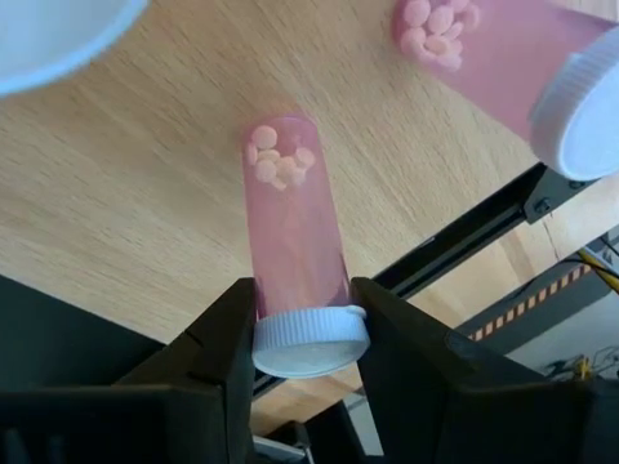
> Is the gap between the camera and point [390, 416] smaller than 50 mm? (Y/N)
N
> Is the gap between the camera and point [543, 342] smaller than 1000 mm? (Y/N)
N
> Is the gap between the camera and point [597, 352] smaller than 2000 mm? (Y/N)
N
